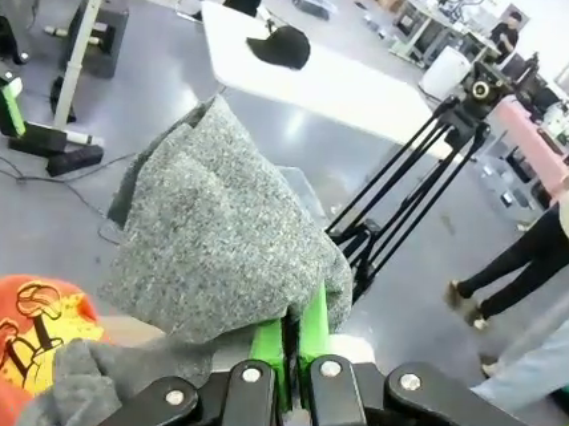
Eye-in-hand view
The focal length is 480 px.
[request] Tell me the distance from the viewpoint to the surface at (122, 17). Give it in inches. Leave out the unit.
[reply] 102.0
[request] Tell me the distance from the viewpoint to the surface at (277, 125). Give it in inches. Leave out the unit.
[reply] 131.3
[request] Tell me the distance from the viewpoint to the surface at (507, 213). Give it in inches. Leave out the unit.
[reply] 164.3
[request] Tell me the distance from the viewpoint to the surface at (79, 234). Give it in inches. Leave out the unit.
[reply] 73.1
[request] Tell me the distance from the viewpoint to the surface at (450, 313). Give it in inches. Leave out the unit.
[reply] 106.3
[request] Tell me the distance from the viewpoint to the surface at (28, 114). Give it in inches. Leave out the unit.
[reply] 82.9
